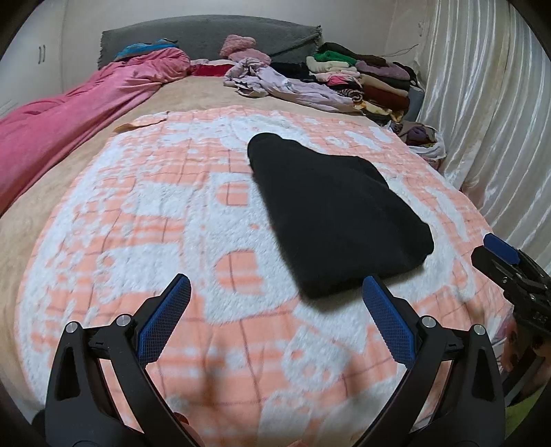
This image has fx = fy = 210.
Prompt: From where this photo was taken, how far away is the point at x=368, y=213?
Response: 21.8 centimetres.

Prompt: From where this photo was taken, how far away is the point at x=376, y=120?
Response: 151.5 centimetres.

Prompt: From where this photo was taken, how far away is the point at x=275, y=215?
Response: 23.9 centimetres.

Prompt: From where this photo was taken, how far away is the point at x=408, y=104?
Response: 145.5 centimetres.

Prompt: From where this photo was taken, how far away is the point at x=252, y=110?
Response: 59.8 centimetres.

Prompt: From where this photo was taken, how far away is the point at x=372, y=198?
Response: 23.3 centimetres.

